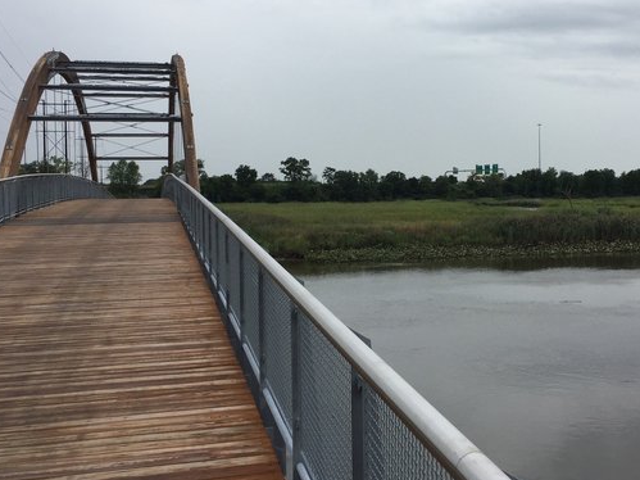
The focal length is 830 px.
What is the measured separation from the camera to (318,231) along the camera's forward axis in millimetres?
41332

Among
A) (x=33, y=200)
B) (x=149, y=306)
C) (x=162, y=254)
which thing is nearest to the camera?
(x=149, y=306)

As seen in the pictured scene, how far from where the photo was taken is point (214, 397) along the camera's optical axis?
191 inches

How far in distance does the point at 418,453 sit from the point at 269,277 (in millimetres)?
2374

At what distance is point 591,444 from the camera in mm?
11332

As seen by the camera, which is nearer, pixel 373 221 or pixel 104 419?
pixel 104 419

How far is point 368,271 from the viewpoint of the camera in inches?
1267

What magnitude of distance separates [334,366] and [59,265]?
8345mm

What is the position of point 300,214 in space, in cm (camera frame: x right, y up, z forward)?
(-121, 163, 5426)

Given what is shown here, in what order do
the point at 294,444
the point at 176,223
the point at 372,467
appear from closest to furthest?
the point at 372,467 < the point at 294,444 < the point at 176,223

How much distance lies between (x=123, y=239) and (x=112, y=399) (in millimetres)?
9047

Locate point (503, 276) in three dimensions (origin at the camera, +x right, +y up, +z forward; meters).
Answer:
(6.63, -1.33, 29.74)

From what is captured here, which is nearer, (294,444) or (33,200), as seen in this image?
(294,444)

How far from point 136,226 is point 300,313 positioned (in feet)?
43.0

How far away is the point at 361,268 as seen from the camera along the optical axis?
109 ft

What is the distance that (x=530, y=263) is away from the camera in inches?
1356

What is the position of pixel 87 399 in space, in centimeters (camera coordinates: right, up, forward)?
(-130, -89, 487)

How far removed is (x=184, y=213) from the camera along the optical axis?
51.5 ft

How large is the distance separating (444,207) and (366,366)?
66403 millimetres

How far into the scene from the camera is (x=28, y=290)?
8.71 metres

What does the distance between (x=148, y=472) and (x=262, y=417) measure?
2.73ft

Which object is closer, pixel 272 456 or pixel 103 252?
pixel 272 456

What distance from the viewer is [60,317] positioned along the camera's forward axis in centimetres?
730
